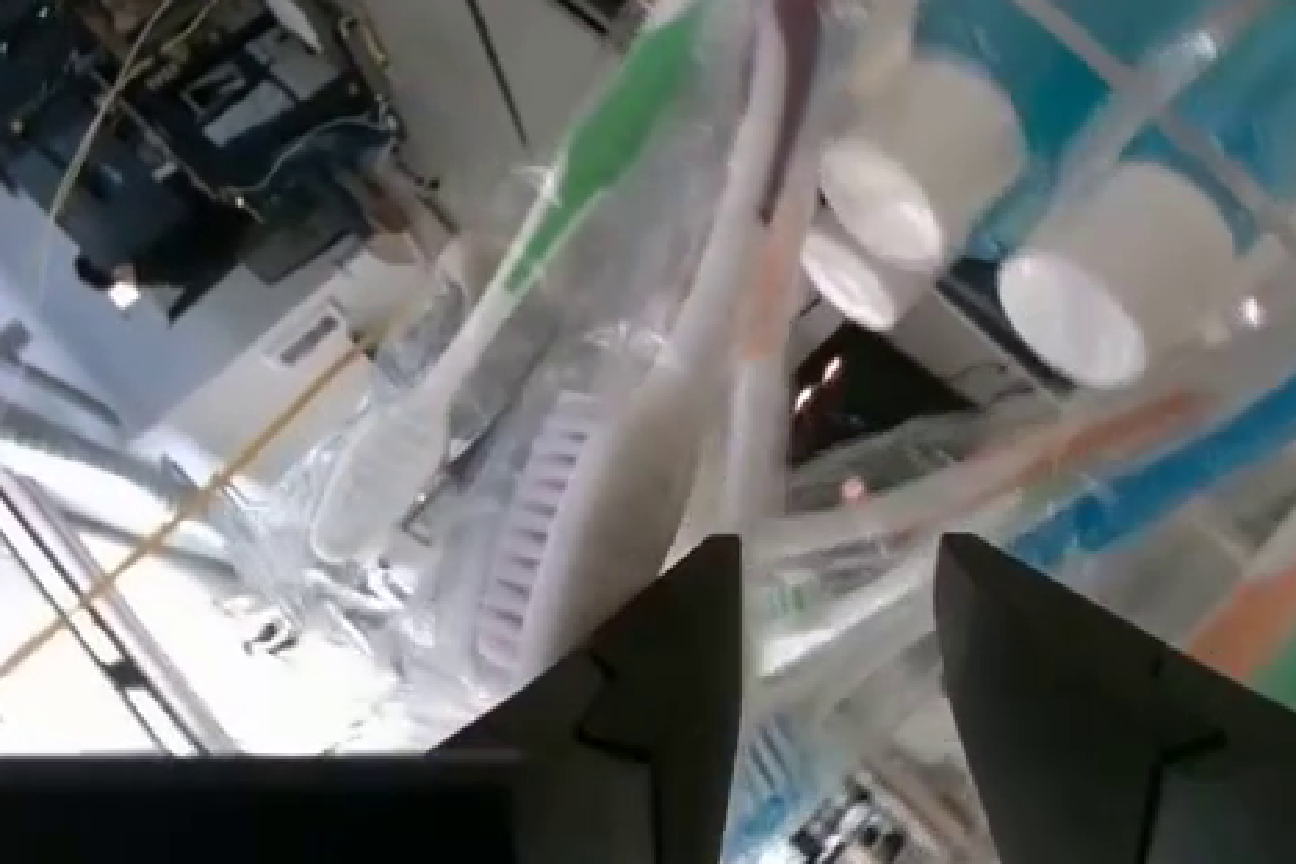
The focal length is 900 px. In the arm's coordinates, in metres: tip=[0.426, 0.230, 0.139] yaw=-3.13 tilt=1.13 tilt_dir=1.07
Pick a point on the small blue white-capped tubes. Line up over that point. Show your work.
Small blue white-capped tubes: at (1228, 109)
Spot straight below the gripper: (1042, 357)
Error right in the image ≈ -0.005 m (as if seen from straight overhead; perspective puts the point's pixel right of the landing spot)
Error up in the image ≈ 0.018 m
Image right, in the arm's axes = (cos(yaw), sin(yaw)) = (cos(-3.13), sin(-3.13)) = (-1.000, -0.012)
Image up, in the arm's axes = (-sin(yaw), cos(yaw)) = (0.012, -1.000)
Move = error right * image right + error up * image up = -0.005 * (-1.000, -0.012) + 0.018 * (0.012, -1.000) = (0.005, -0.018) m
Goal = tip + move = (0.426, 0.230) + (0.005, -0.018) = (0.431, 0.212) m
Length of the move = sqrt(0.005^2 + (-0.018)^2) = 0.019 m
Lined up already (within 0.02 m)? 0.019 < 0.02, so yes
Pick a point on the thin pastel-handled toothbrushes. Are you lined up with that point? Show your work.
Thin pastel-handled toothbrushes: at (649, 92)
Spot straight below the gripper: (1042, 357)
Error right in the image ≈ -0.073 m
Error up in the image ≈ -0.010 m (as if seen from straight overhead; perspective puts the point's pixel above the landing spot)
Image right, in the arm's axes = (cos(yaw), sin(yaw)) = (cos(-3.13), sin(-3.13)) = (-1.000, -0.012)
Image up, in the arm's axes = (-sin(yaw), cos(yaw)) = (0.012, -1.000)
Move = error right * image right + error up * image up = -0.073 * (-1.000, -0.012) + (-0.010) * (0.012, -1.000) = (0.073, 0.011) m
Goal = tip + move = (0.426, 0.230) + (0.073, 0.011) = (0.499, 0.241) m
Length of the move = sqrt(0.073^2 + 0.011^2) = 0.074 m
Lined up (within 0.02 m)? 0.074 >= 0.02, so no
